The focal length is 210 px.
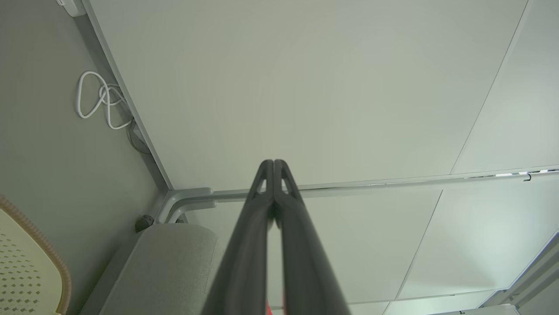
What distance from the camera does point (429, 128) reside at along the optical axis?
76.6 cm

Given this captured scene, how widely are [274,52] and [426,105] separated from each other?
1.760 feet

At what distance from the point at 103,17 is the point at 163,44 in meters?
0.16

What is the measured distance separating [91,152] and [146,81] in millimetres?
261

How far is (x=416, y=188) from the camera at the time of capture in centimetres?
89.9

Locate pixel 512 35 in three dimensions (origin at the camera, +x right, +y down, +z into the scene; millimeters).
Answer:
(696, -342, 595)

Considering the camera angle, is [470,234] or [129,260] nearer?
[129,260]

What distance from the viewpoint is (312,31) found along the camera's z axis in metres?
0.59

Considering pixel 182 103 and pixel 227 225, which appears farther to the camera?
pixel 227 225

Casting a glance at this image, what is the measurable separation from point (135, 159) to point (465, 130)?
48.62 inches

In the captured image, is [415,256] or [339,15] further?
[415,256]

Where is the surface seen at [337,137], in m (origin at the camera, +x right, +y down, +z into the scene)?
(0.211, -0.048, 0.779)

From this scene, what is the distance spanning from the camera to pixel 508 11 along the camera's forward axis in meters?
0.56

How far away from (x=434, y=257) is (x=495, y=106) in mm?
922

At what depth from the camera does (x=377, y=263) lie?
1.24 metres

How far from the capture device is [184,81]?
65.3 centimetres

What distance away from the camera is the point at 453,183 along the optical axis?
0.89 metres

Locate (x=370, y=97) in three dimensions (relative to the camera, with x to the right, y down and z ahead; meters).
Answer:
(0.299, -0.171, 0.698)

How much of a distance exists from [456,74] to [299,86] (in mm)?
497

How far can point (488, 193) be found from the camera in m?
0.92

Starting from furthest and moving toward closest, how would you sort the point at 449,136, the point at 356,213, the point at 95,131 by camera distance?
the point at 356,213
the point at 449,136
the point at 95,131

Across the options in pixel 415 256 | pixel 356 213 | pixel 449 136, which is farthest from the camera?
pixel 415 256

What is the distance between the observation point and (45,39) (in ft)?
1.57
